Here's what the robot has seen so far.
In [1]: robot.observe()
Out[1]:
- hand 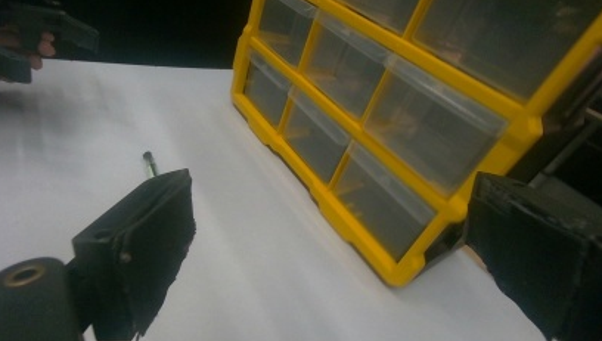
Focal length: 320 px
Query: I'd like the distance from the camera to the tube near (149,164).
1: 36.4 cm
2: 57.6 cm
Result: 1
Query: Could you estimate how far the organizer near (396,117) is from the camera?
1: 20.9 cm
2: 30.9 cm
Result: 2
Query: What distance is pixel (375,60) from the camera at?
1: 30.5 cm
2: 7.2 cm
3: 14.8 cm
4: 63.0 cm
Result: 1
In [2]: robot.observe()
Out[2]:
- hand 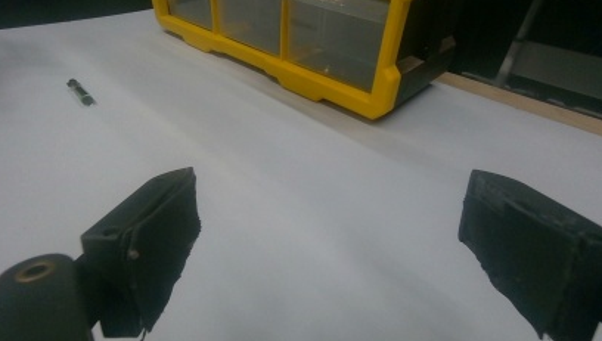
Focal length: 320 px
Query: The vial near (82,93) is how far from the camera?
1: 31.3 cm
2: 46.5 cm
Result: 1
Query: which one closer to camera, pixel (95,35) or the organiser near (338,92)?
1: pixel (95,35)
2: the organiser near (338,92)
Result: 2
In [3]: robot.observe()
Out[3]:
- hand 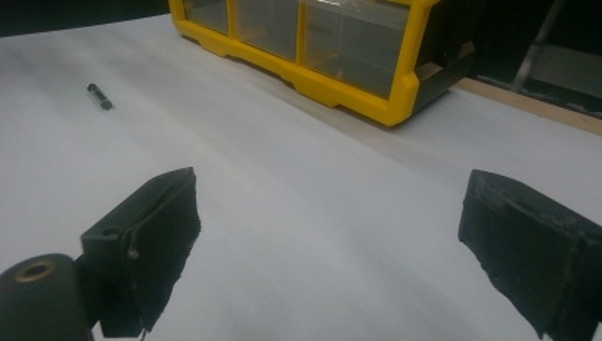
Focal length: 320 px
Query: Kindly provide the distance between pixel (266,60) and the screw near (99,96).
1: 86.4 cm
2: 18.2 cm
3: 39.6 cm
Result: 2
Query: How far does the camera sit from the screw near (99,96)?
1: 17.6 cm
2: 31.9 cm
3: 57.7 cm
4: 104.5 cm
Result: 2
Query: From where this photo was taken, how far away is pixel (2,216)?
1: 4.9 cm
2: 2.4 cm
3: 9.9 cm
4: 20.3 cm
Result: 4
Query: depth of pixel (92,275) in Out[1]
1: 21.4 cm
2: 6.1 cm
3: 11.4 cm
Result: 2
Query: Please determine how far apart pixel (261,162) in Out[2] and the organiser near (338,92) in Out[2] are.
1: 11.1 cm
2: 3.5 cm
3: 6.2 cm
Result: 1
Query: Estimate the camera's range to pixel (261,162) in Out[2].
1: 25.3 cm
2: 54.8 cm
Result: 1
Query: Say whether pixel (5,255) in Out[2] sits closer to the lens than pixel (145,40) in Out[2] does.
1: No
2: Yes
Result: 2
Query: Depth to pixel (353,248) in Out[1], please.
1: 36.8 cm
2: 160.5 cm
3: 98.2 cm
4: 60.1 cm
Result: 1
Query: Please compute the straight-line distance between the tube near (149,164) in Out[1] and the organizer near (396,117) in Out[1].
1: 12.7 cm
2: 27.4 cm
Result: 2
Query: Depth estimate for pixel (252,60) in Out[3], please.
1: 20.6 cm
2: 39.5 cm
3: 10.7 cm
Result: 2
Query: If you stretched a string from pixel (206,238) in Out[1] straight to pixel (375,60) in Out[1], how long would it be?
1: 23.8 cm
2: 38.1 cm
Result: 1
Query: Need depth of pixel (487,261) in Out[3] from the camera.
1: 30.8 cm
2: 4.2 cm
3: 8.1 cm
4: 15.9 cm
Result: 3
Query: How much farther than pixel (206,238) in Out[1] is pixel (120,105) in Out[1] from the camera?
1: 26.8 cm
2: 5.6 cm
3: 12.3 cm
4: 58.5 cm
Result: 3
